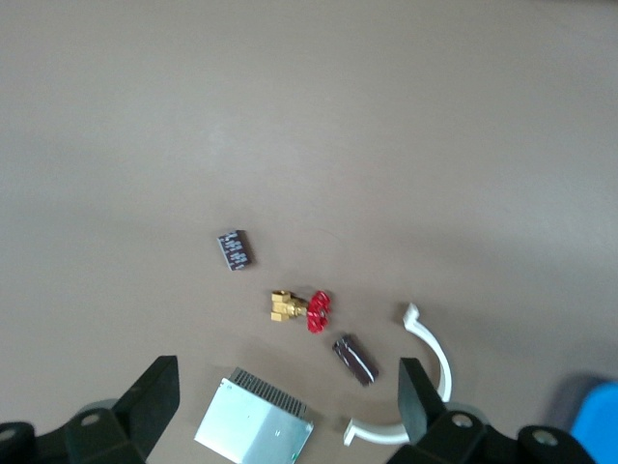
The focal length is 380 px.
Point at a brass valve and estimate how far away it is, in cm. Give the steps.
Pixel: (288, 306)
Endpoints: (289, 292), (289, 317)
Apparent size = 317 - 292 = 25 px
Physical size ≈ 3.1 cm
Depth = focal length * physical size / apparent size = 380 * 3.1 / 25 = 47.1 cm
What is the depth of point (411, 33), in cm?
43.9
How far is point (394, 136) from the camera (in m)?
0.454
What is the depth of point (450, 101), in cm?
44.2
